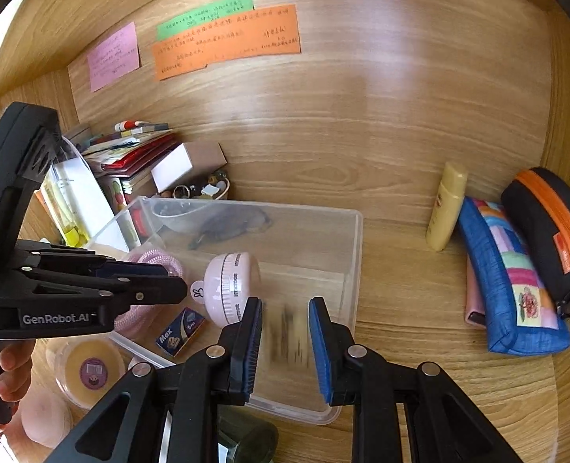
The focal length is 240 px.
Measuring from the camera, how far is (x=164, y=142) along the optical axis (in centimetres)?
29.2

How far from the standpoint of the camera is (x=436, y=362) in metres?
0.150

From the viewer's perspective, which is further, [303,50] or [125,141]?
[125,141]

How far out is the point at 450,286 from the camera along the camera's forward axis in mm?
208

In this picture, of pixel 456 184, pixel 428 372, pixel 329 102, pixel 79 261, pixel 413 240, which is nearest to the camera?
pixel 428 372

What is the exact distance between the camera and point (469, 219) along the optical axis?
202 millimetres

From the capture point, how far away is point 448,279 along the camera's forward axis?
0.709ft

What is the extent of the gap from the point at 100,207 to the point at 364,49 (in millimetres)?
377

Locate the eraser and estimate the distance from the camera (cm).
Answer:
(287,332), 19.3 cm

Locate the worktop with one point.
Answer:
[425, 338]

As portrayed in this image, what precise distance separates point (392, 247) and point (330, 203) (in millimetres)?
98

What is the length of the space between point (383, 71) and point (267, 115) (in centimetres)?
14.5

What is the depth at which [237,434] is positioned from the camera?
0.091m

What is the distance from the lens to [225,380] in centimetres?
6.3

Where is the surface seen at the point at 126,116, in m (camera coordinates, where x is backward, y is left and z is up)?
(-0.316, 0.268, 0.200)

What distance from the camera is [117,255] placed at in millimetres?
231

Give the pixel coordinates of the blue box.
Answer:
[179,332]

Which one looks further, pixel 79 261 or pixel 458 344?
pixel 458 344

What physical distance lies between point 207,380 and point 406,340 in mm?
177

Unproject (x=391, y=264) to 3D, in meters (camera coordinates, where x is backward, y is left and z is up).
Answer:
(-0.244, -0.115, -0.035)
